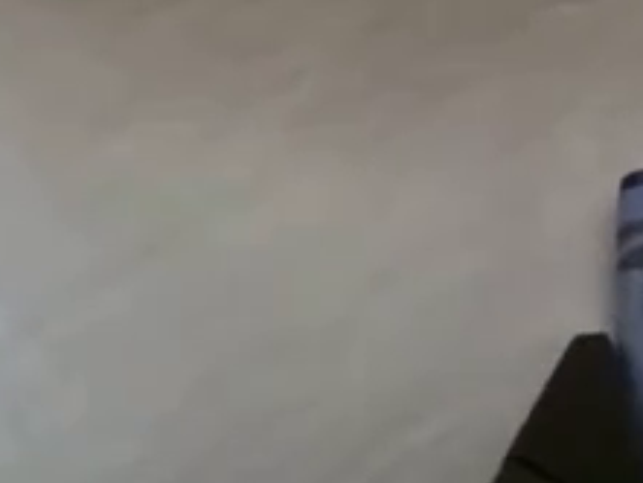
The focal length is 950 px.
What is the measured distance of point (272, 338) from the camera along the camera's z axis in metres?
0.121

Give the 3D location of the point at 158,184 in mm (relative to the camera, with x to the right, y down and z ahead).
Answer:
(-20, -7, 131)

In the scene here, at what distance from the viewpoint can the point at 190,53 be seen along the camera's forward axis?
138mm

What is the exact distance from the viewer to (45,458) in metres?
0.120

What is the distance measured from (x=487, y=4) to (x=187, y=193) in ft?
0.161

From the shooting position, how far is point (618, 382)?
89mm

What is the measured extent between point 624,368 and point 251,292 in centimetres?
4.9

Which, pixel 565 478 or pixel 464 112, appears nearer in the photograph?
pixel 565 478

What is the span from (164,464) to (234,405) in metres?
0.010

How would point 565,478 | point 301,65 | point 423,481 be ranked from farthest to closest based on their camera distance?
point 301,65 > point 423,481 > point 565,478

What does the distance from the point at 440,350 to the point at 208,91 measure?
49 mm

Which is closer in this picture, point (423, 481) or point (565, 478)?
point (565, 478)

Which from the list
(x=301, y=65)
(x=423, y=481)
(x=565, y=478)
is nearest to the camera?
(x=565, y=478)

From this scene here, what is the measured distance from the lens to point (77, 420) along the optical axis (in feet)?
0.398

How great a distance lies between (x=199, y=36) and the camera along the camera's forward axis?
0.139m

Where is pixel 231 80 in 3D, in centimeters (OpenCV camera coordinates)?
(-1.2, -2.2, 13.6)

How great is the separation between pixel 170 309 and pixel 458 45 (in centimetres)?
5.2

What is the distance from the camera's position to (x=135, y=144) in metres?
0.134

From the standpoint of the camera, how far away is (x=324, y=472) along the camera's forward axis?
11.3 cm

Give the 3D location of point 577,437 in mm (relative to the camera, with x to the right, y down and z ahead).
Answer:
(21, 17, 77)

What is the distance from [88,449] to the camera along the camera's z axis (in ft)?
0.393

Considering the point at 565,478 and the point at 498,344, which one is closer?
the point at 565,478

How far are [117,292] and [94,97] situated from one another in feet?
0.094
